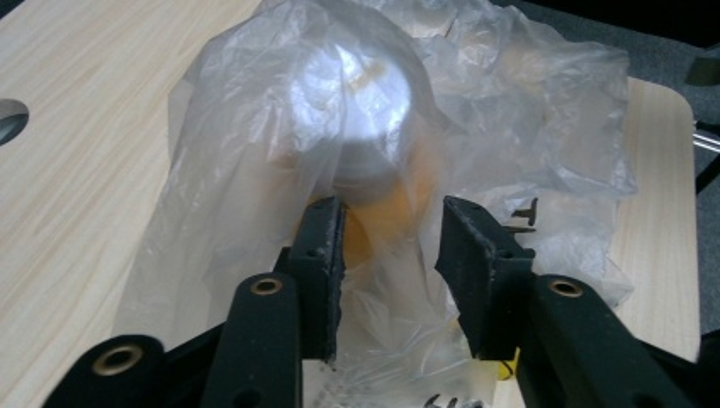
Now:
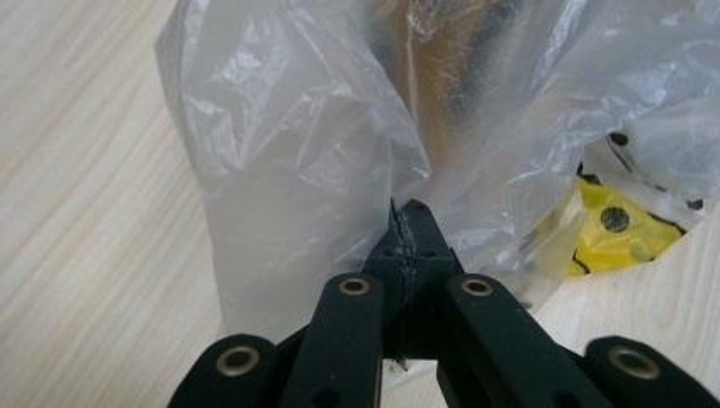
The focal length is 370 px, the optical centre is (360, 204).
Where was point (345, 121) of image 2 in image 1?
hidden
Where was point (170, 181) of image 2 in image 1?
hidden
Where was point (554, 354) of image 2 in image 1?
on the gripper
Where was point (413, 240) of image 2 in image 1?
on the gripper
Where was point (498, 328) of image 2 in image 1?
on the gripper
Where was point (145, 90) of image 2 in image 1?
[109, 253]
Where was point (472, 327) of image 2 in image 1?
on the gripper
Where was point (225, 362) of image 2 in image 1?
on the gripper
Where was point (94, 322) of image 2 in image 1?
out of view
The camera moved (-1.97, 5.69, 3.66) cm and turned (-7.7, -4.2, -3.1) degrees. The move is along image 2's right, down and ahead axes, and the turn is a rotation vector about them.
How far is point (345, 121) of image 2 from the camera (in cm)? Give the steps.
Same point in image 1: hidden, so can't triangulate
Depth by eye ~ 12.1 cm
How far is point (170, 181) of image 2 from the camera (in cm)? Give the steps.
Same point in image 1: hidden, so can't triangulate
Depth by eye ~ 19.7 cm
